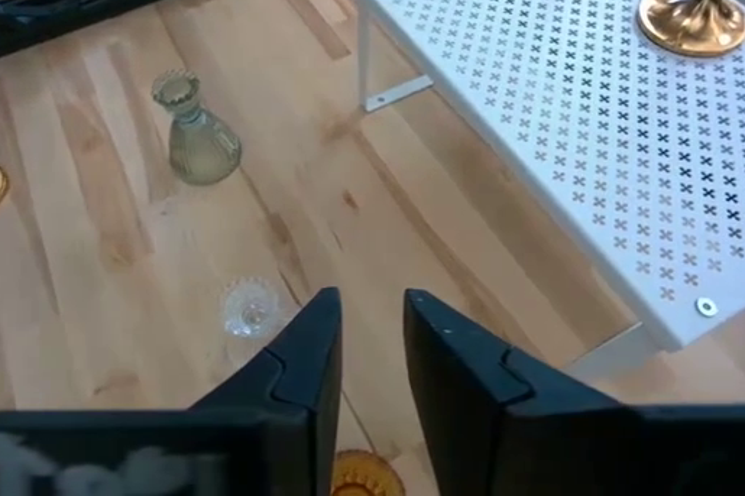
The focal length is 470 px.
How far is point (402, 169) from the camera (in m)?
0.436
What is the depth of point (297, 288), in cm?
38.5
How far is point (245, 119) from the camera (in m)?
0.473
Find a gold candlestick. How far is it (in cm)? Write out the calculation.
Pixel: (692, 19)
Edges: (643, 31), (742, 9)
Size in pixels = √((742 − 643)² + (31 − 9)²) = 101 px
Actual size ≈ 6.4 cm
Depth = focal length × actual size ÷ size in pixels = 470 × 6.4 ÷ 101 = 29.8 cm
